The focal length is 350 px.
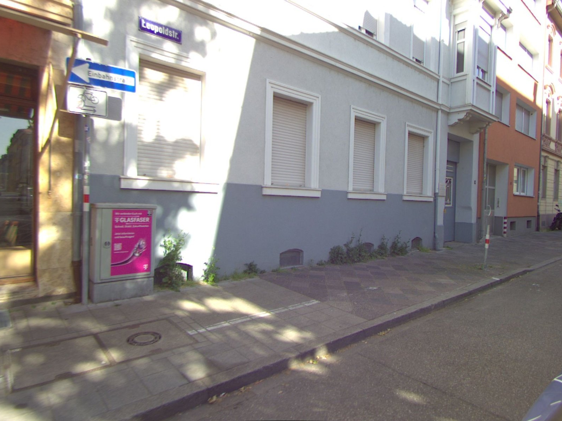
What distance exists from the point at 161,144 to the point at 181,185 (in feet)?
2.29

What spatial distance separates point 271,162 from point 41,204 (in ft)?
12.0

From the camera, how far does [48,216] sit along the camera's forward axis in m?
4.37

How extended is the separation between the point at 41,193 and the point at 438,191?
10.1 meters

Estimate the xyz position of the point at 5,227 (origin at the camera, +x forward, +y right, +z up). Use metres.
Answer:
(4.85, -3.79, -0.23)

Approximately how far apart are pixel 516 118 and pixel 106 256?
16711 millimetres

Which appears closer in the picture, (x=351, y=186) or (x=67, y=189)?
(x=67, y=189)

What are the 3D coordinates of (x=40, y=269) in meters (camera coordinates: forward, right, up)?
(4.40, -3.00, -0.71)

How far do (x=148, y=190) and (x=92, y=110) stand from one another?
128 centimetres

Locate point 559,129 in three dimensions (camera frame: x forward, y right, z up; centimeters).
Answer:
(1992, 1614, 451)

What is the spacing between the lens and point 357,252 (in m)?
8.06

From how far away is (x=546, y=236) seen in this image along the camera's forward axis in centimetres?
1510

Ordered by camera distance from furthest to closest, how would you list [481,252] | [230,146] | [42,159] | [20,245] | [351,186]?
1. [481,252]
2. [351,186]
3. [230,146]
4. [20,245]
5. [42,159]

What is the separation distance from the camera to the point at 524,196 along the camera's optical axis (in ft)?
52.1

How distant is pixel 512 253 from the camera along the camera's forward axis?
10329 mm

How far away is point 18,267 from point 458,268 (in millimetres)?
7832

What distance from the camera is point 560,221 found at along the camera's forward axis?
18.9 meters

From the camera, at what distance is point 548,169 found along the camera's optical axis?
1917 centimetres

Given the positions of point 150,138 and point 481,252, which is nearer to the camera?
point 150,138

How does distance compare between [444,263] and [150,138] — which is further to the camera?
[444,263]

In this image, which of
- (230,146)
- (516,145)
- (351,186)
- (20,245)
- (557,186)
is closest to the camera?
(20,245)

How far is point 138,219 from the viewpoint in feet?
15.5

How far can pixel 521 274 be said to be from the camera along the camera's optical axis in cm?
759
